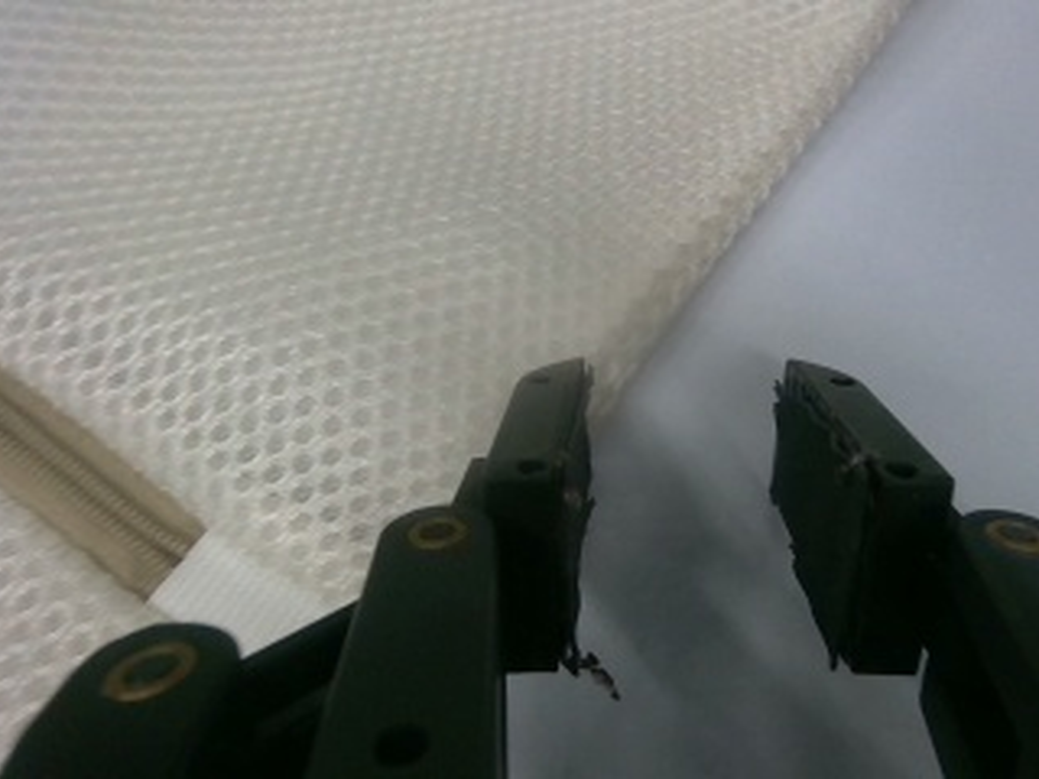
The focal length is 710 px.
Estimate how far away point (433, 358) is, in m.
0.127
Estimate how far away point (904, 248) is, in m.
0.139
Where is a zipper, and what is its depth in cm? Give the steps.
Position in the image: (60, 475)
Edges: (11, 492), (67, 421)
Size in the image = sqrt((67 - 11)^2 + (492 - 421)^2) = 90 px
Physical size: about 1.5 cm
Distance from the camera = focal length * physical size / size in the image = 710 * 1.5 / 90 = 11.8 cm
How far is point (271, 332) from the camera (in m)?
0.127
